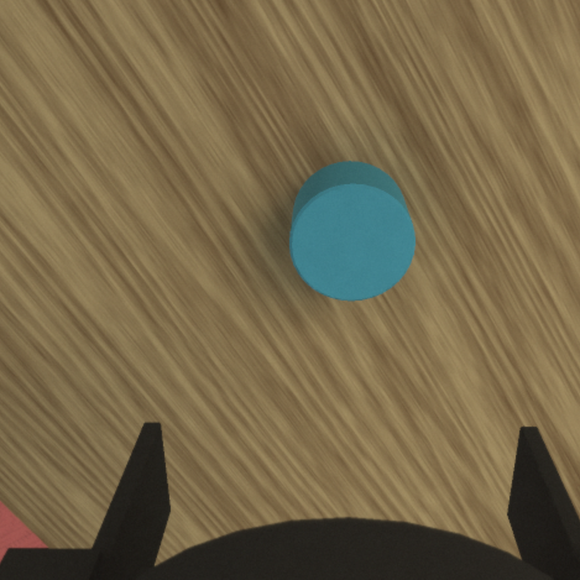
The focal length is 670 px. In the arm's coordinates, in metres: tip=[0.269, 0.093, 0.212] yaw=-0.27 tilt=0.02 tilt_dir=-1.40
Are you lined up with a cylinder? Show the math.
Cylinder: pixel (351, 231)
Where the gripper would land: (332, 243)
Offset right in the image ≈ 0.007 m
Offset up in the image ≈ 0.004 m
Image right, in the arm's axes = (cos(yaw), sin(yaw)) = (cos(-0.27), sin(-0.27)) = (0.964, -0.267)
Image up, in the arm's axes = (-sin(yaw), cos(yaw)) = (0.267, 0.964)
Move = offset right · image right + offset up · image up = 0.007 · (0.964, -0.267) + 0.004 · (0.267, 0.964) = (0.008, 0.002) m
Target = tip + move = (0.269, 0.093) + (0.008, 0.002) = (0.277, 0.095) m
Distance to move = √(0.008² + 0.002²) = 0.008 m
Lined up (within 0.02 m)? 0.008 < 0.02, so yes
